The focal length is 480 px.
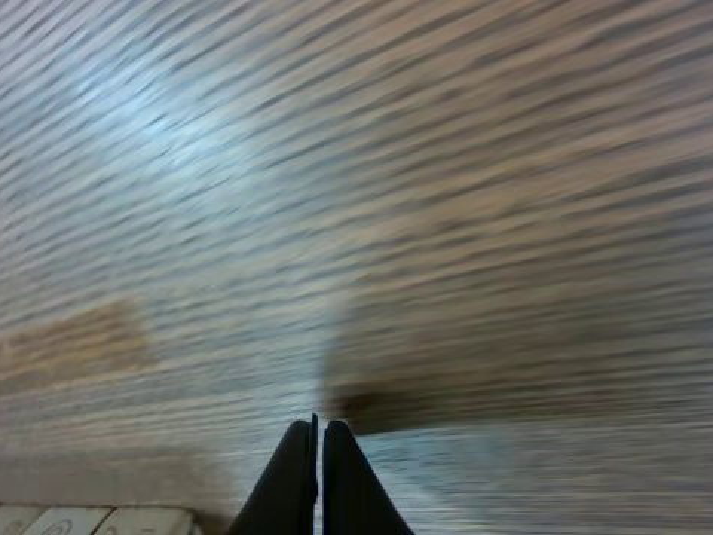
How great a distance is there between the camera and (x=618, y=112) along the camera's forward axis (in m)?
0.067

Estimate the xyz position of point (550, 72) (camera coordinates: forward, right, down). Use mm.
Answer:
(67, 26, -27)

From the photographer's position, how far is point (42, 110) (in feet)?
0.301

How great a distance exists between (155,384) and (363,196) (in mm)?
71

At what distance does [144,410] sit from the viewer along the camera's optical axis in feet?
0.385

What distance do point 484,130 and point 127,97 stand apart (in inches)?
2.50

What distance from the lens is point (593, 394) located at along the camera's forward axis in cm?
8.3

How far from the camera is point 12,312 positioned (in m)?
0.118

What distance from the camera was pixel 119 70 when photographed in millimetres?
84

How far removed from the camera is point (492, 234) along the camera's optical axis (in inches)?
3.05

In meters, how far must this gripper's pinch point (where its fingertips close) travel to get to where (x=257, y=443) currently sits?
0.023

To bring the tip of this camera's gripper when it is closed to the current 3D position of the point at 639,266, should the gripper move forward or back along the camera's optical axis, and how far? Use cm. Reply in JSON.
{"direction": "back", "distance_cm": 2.1}

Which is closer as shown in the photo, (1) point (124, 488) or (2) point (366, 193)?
(2) point (366, 193)

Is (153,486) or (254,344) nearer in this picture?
(254,344)

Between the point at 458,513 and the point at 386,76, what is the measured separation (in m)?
0.086

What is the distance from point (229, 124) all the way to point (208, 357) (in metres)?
0.051

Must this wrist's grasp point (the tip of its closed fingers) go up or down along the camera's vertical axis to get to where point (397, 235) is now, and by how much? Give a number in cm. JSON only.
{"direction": "up", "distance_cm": 4.0}

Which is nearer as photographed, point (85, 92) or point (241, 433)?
point (85, 92)

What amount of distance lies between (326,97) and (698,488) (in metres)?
0.089

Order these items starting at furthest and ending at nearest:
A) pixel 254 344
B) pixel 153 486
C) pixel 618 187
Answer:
pixel 153 486 → pixel 254 344 → pixel 618 187

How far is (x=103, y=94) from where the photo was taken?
0.087 m

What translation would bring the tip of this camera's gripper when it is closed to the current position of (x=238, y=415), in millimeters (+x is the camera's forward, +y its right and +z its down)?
(14, -19, -1)

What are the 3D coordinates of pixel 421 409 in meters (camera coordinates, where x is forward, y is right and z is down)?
(0.094, 0.012, 0.027)

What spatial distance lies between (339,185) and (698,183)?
0.051 meters

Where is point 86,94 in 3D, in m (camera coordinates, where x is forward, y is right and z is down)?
(0.088, -0.051, -0.033)

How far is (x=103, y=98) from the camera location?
0.087m

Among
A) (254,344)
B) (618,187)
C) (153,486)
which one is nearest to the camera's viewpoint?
(618,187)
